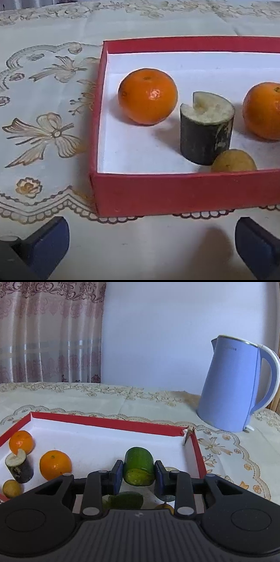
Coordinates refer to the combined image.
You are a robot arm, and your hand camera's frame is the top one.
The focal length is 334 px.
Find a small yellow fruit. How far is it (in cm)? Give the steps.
Pixel: (234, 162)
Opposite edges: (214, 161), (253, 159)
Size in the image = sqrt((253 - 214)^2 + (161 - 159)^2) = 39 px
True size: about 2.3 cm
Distance from the camera = focal length * true size / size in the image = 334 * 2.3 / 39 = 19.7 cm
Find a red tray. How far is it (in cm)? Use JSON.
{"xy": [252, 191], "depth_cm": 17.3}
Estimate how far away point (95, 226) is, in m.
0.17
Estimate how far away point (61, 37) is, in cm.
41.4
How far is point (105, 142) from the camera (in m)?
0.23
